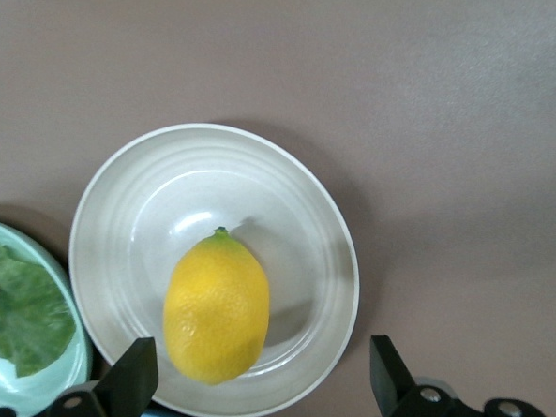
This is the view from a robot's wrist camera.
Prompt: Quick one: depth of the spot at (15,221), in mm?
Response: 291mm

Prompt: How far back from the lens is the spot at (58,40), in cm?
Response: 26.4cm

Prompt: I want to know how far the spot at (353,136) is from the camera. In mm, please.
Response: 229mm

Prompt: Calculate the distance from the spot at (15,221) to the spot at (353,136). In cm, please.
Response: 27.0cm

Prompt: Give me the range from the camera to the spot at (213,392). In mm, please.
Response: 254mm

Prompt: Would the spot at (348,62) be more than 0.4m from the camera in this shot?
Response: no

